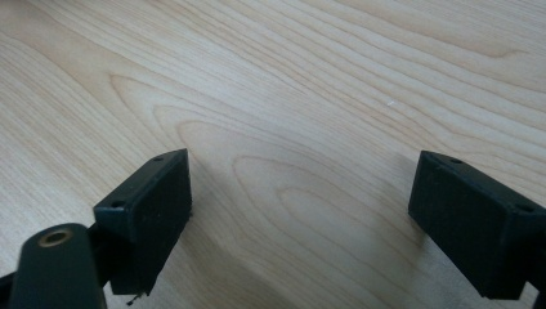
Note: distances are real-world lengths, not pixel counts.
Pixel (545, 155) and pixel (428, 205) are 7.5 centimeters apart.
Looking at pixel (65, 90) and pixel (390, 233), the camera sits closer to pixel (390, 233).
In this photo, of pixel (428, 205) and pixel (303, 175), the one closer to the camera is pixel (428, 205).
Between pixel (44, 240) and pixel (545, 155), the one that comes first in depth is pixel (44, 240).
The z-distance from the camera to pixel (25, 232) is 10.0 centimeters.
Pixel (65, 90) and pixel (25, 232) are 6.5 centimeters apart.
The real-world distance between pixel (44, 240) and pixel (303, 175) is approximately 7.9 centimeters.
